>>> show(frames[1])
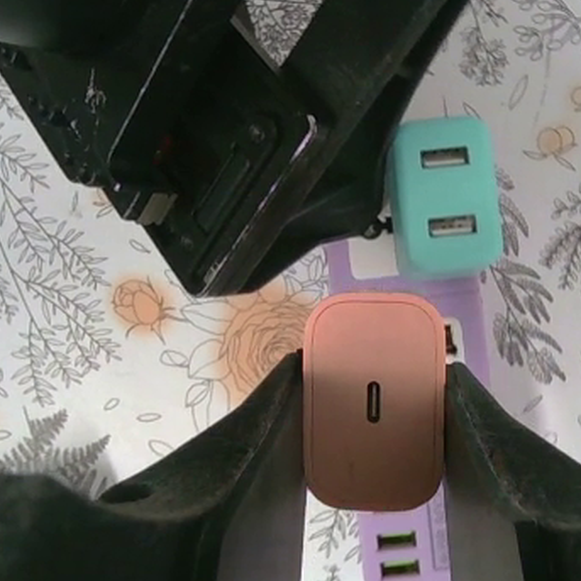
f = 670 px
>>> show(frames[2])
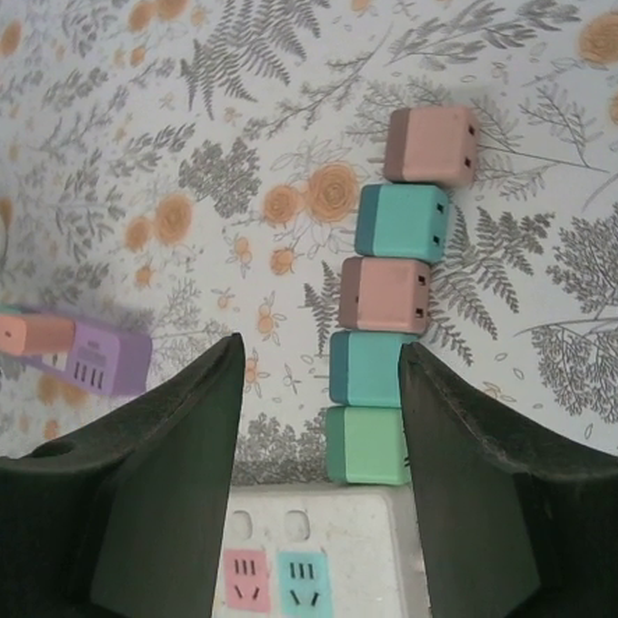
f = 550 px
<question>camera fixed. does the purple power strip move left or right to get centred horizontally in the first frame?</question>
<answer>left</answer>
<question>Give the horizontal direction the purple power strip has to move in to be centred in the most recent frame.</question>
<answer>right</answer>
